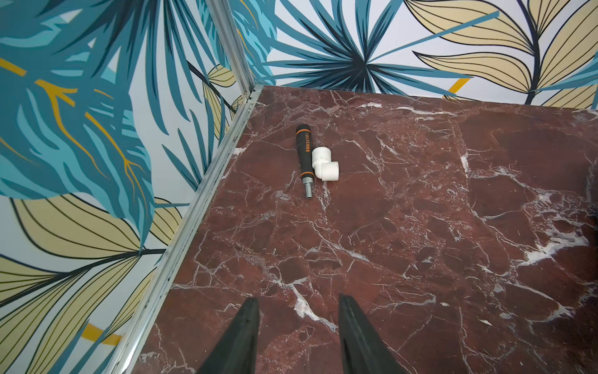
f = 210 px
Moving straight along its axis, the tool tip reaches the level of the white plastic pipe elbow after 0.296 m.
